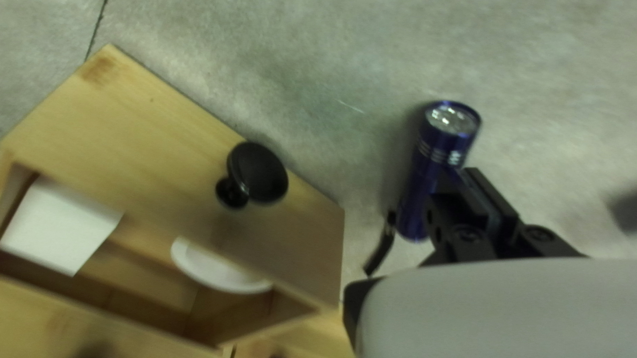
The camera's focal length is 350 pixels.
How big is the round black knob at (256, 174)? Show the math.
Actual size: about 3.0 cm
Opposite edges: (244, 206), (267, 148)
Size in the image = sqrt((267 - 244)^2 + (206 - 148)^2) = 62 px
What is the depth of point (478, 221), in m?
0.116
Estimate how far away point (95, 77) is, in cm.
14.4
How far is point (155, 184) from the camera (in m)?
0.142
